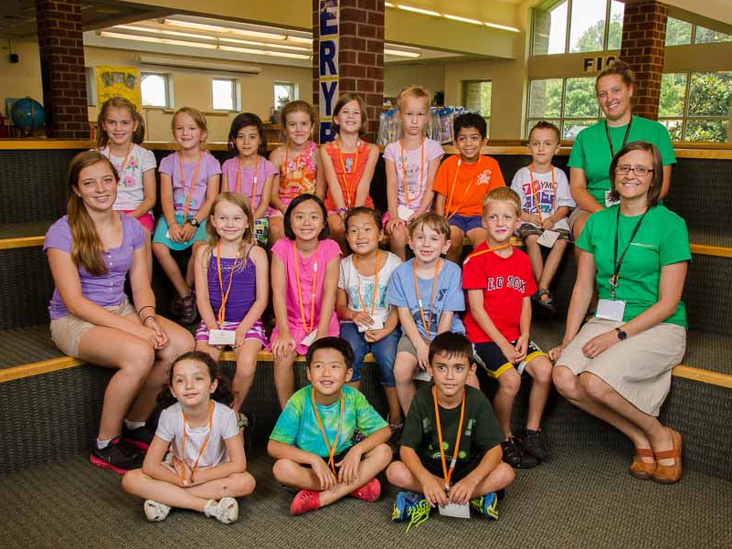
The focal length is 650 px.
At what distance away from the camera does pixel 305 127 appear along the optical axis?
11.0 ft

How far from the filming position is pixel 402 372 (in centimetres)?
245

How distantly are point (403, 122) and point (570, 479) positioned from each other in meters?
1.88

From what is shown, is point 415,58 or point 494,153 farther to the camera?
point 415,58

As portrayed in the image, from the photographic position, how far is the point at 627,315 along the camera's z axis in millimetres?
2415

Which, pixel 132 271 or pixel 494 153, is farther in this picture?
pixel 494 153

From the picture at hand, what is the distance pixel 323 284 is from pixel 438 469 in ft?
2.97

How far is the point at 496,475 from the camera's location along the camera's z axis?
6.66ft

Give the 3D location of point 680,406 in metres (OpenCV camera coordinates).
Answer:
(1.12, 0.47, 2.32)

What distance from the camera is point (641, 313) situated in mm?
2358

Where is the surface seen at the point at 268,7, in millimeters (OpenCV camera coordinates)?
(-1369, -3740, 9168)

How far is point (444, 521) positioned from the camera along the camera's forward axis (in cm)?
203

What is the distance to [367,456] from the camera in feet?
7.12

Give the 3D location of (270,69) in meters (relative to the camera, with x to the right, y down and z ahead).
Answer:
(-2.54, -5.48, 17.52)

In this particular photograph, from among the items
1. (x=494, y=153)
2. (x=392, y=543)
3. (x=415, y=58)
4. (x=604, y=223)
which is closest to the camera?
(x=392, y=543)

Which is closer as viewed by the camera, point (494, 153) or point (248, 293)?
point (248, 293)

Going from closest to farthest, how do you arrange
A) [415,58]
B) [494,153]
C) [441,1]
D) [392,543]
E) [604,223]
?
[392,543], [604,223], [494,153], [441,1], [415,58]

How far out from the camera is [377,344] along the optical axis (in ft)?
8.52

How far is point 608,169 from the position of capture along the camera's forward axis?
2.91 metres

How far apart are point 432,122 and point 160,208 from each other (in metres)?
2.26

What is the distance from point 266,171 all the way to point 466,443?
71.4 inches

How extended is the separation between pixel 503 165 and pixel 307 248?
1.58 meters

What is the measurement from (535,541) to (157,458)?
120 centimetres
